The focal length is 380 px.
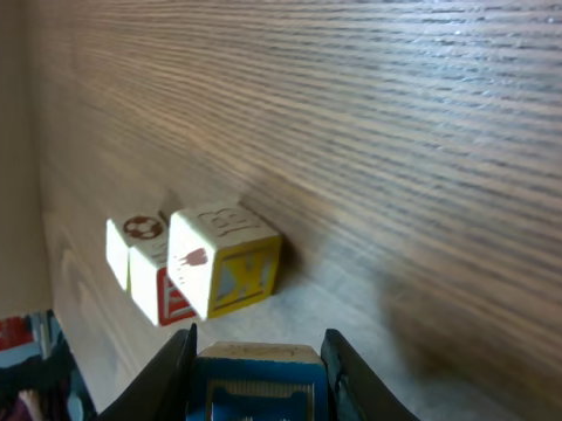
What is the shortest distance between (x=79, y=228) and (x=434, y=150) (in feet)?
1.260

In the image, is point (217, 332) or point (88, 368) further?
point (88, 368)

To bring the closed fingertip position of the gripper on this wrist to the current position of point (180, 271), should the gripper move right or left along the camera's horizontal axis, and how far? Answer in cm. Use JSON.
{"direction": "left", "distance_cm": 3.1}

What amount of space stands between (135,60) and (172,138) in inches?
2.37

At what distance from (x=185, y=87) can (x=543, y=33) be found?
0.140 meters

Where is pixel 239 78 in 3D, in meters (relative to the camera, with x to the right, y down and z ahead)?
(-0.016, -0.050, 0.144)

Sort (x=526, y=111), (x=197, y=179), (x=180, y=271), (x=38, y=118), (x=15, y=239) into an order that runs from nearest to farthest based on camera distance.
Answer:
(x=526, y=111) → (x=180, y=271) → (x=197, y=179) → (x=38, y=118) → (x=15, y=239)

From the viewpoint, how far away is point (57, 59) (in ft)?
1.136

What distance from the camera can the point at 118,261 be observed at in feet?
0.639

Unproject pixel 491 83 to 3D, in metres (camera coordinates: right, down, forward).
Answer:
(0.044, -0.027, 0.082)

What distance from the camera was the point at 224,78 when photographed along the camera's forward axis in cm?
15.1

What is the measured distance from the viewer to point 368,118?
10.5 cm

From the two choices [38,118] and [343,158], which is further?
[38,118]

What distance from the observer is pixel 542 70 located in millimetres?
75

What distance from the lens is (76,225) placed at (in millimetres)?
391

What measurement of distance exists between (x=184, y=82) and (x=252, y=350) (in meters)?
0.132

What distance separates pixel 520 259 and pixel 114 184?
10.26 inches

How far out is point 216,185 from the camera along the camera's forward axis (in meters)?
0.168

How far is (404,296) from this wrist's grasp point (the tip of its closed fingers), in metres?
0.041

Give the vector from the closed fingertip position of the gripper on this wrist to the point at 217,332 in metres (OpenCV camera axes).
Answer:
(-0.027, 0.027, 0.094)

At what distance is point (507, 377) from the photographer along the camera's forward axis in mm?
88

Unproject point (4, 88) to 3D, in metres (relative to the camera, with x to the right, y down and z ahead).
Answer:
(-0.366, -0.162, 0.478)

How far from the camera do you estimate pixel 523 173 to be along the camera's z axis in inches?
3.14

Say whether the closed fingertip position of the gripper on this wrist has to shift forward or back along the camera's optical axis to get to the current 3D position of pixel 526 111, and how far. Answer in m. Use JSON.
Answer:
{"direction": "back", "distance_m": 0.017}

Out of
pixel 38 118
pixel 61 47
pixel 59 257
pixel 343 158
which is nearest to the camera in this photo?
pixel 343 158

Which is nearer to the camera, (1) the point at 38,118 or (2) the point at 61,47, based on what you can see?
(2) the point at 61,47

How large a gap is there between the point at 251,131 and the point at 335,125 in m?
0.041
